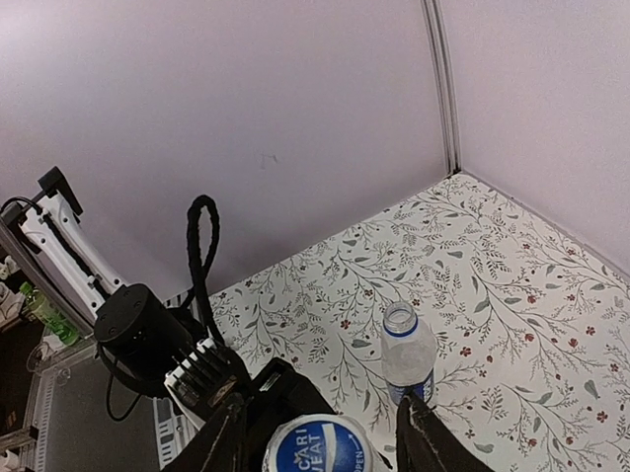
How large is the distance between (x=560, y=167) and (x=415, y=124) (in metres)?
0.358

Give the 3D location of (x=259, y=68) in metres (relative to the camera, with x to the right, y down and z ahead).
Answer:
(-0.104, -0.312, 0.570)

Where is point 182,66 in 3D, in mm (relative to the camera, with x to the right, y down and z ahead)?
(-238, -302, 517)

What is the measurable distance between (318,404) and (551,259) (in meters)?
0.544

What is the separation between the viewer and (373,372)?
0.475m

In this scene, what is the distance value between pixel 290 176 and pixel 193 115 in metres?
0.243

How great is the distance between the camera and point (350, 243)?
71.8 cm

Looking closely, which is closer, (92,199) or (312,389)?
(312,389)

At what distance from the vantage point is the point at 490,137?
66.8 cm

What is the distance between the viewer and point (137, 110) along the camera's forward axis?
525 mm

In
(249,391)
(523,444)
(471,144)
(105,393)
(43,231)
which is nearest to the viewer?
(249,391)

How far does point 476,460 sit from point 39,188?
748mm

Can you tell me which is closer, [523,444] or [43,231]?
[43,231]

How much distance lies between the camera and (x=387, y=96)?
692 mm

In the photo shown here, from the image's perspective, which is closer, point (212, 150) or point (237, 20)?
point (237, 20)

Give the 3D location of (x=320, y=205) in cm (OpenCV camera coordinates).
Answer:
(1.2, -6.9, 77.2)

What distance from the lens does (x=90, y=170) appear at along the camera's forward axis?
1.766ft

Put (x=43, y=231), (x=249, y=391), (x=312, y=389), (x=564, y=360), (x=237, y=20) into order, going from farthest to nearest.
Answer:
(x=237, y=20) > (x=564, y=360) > (x=43, y=231) > (x=312, y=389) > (x=249, y=391)

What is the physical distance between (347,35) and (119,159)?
0.506 meters

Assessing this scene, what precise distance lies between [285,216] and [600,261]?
0.665 metres

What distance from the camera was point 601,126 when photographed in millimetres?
384

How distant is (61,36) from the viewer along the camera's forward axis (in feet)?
1.298

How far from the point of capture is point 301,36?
0.564m
